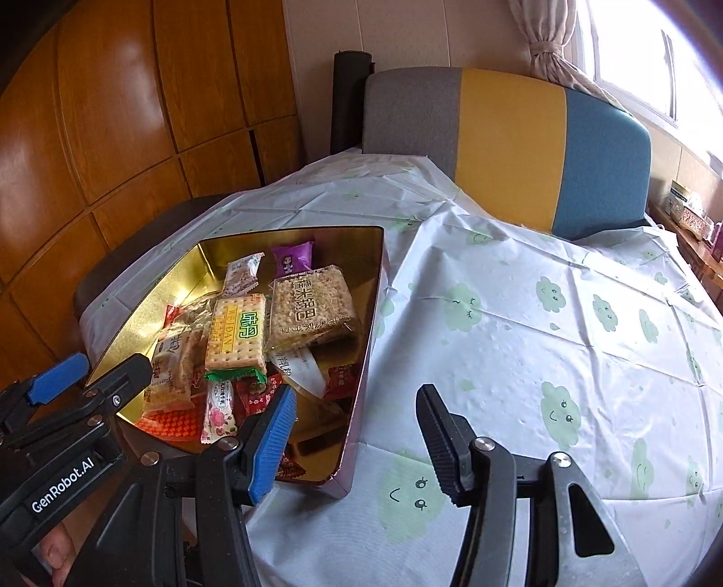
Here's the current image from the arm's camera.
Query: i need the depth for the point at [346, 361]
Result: 9.4 inches
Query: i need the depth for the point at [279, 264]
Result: 12.5 inches
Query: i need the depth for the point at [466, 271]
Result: 12.4 inches
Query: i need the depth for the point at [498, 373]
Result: 8.6 inches
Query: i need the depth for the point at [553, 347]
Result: 9.1 inches
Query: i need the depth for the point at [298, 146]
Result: 50.7 inches
